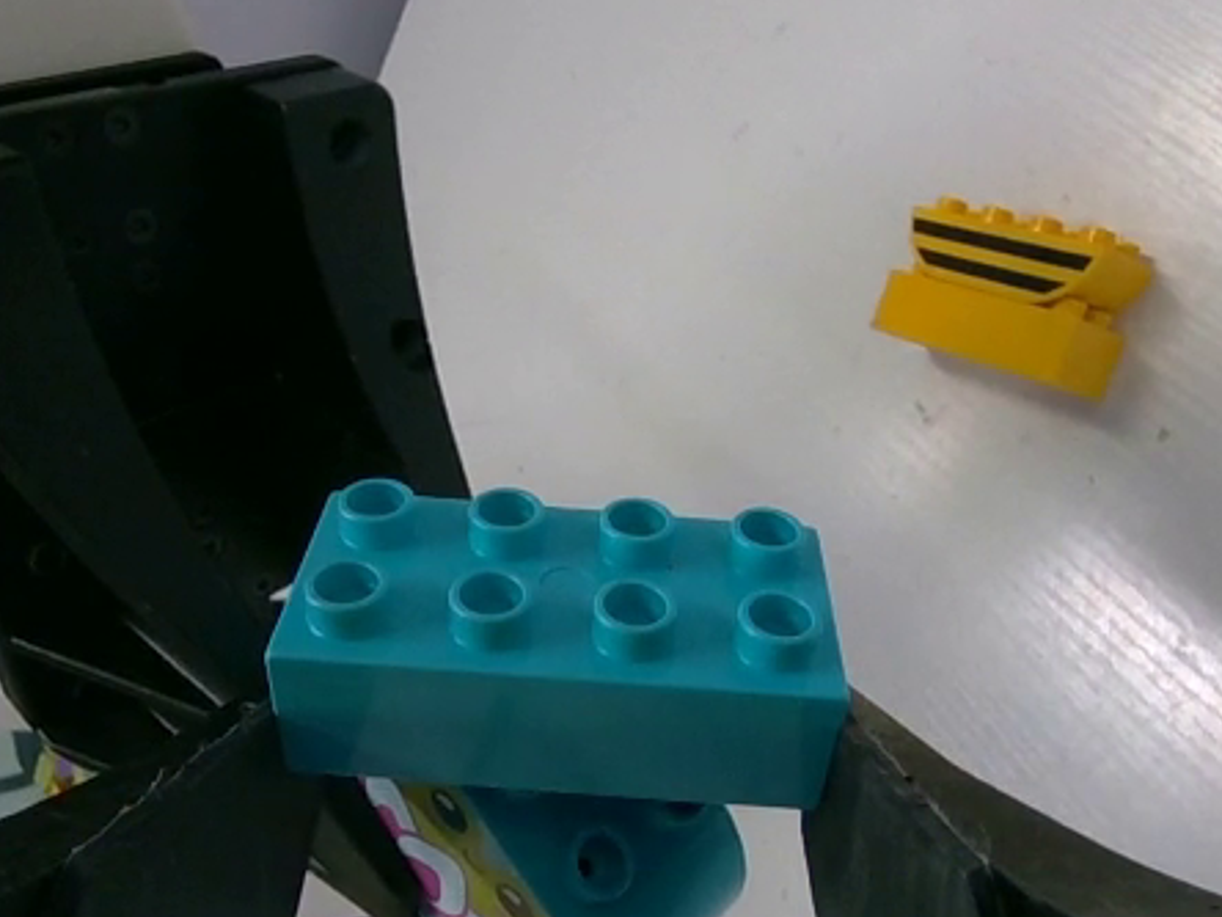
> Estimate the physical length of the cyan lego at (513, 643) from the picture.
6.4 centimetres
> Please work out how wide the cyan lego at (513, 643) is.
3.5 centimetres
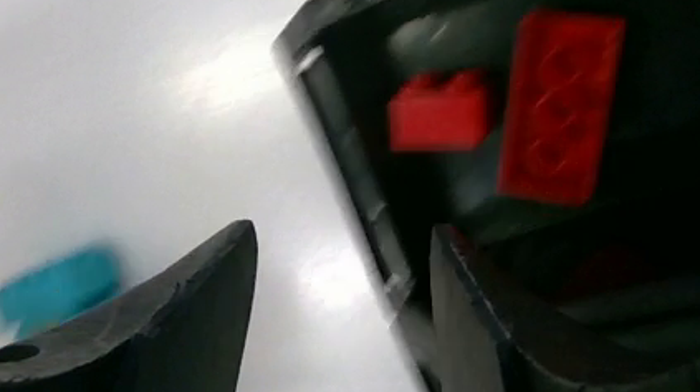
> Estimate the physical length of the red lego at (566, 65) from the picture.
6.6 centimetres
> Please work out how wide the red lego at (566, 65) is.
3.4 centimetres
